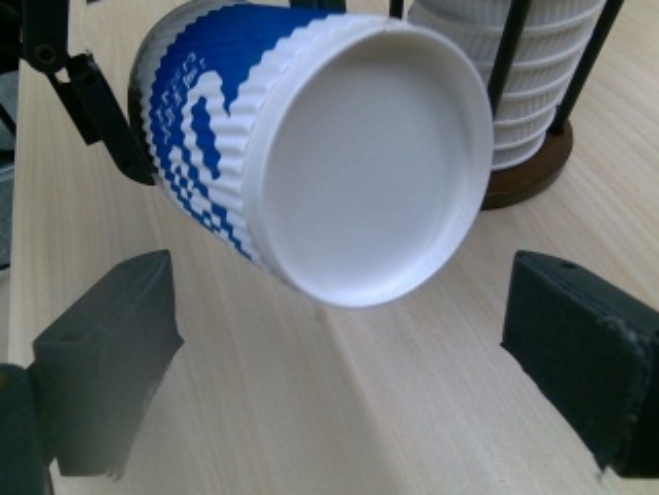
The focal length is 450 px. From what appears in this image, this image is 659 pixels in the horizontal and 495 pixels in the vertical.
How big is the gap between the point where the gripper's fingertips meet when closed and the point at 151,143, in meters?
0.067

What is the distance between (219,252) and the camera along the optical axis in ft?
0.772

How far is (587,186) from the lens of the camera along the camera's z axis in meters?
0.246

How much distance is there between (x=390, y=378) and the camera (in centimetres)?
19.5

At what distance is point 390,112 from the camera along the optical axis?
0.093 metres

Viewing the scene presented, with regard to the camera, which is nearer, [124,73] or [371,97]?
[371,97]

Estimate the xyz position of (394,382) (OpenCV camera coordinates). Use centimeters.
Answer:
(2.8, 5.8, 19.4)

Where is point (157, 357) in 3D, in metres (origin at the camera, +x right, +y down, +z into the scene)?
(-0.032, 0.021, 0.082)

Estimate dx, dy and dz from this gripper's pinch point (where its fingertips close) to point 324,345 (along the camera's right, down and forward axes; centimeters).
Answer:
(-0.4, 3.8, 9.2)

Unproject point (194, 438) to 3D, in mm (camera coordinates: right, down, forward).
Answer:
(-57, 80, 184)

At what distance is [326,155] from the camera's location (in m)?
0.092

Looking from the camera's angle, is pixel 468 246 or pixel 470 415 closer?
pixel 470 415

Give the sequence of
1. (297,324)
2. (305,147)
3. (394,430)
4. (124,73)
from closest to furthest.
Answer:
(305,147)
(394,430)
(297,324)
(124,73)

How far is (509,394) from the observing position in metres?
0.190

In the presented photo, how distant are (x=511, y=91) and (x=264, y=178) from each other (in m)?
0.154

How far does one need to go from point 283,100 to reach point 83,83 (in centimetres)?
7.2

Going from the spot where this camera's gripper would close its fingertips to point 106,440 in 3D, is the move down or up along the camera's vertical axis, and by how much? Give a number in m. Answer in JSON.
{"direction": "down", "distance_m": 0.023}

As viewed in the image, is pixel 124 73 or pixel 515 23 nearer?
pixel 515 23

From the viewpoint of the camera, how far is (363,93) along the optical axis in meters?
0.087

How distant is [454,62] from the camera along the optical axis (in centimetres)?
9.1

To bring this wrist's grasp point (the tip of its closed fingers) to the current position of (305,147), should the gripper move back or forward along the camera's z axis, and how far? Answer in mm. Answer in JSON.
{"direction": "back", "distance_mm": 24}

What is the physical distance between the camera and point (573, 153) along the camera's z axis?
0.260m

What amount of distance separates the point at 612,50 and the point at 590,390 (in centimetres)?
31.2

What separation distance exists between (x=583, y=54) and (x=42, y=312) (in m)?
0.293

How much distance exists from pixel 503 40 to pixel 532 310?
12.1 centimetres

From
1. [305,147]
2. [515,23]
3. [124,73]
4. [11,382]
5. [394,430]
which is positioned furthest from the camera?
[124,73]

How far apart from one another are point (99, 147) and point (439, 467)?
0.885ft
